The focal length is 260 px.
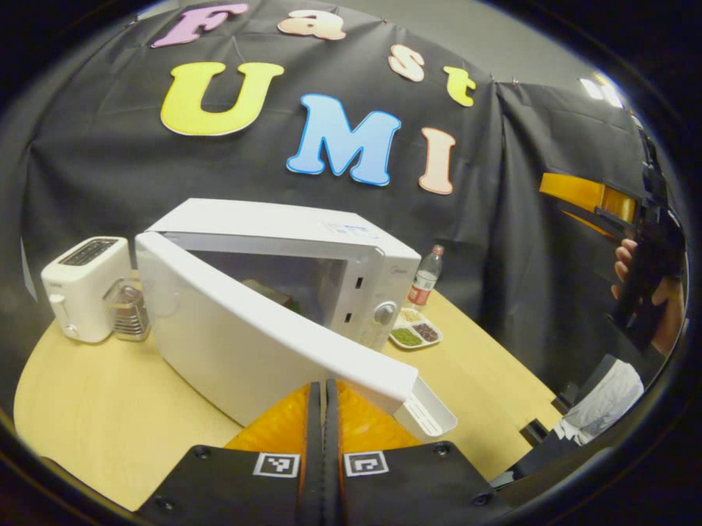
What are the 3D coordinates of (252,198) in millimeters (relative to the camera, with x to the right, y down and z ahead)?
(-280, -217, 666)

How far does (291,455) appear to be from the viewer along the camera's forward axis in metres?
0.06

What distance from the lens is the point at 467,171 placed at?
967 millimetres

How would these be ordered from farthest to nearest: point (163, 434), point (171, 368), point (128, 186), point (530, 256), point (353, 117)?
point (530, 256)
point (353, 117)
point (128, 186)
point (171, 368)
point (163, 434)

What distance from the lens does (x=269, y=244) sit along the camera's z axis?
0.33m

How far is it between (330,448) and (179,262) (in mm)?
219

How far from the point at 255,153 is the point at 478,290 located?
1121 mm

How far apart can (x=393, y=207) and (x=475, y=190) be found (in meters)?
0.46

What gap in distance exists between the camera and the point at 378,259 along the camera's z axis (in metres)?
0.40

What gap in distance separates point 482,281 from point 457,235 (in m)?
0.30

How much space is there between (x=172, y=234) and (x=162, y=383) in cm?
30.0

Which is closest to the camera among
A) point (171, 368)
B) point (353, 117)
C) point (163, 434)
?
point (163, 434)

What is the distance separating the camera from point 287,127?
631 millimetres

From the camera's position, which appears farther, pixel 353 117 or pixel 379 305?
pixel 353 117

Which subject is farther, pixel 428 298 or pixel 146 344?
pixel 428 298

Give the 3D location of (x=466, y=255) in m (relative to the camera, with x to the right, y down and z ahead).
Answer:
(0.526, -0.042, 1.052)

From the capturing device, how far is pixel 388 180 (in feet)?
2.75

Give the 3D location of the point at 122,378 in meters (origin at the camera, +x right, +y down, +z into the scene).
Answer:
(-0.396, 0.232, 0.254)

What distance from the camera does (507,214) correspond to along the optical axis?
3.140 ft

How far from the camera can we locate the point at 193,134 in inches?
19.72

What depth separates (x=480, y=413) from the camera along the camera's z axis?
38.9 centimetres

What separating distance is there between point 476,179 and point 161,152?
1.21m

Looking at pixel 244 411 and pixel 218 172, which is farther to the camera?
pixel 218 172
